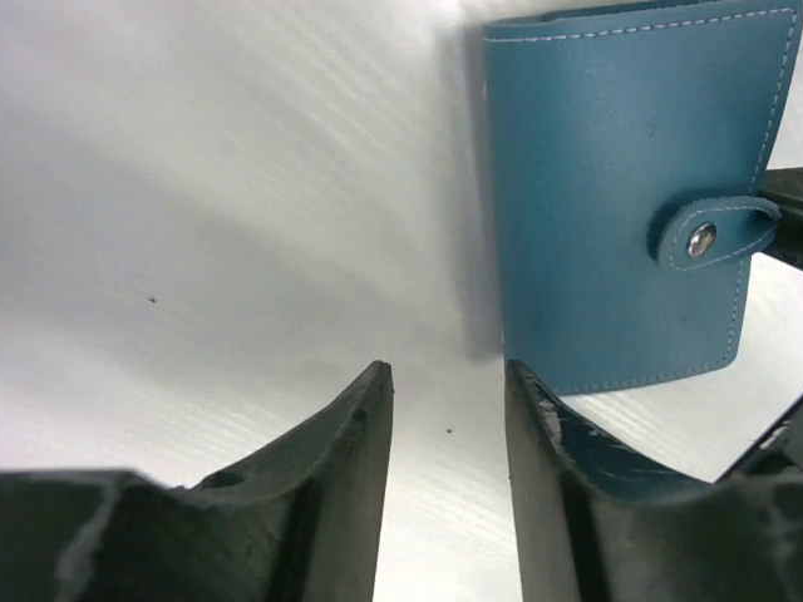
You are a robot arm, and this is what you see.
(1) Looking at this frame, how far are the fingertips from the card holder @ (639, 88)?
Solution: 3.3 inches
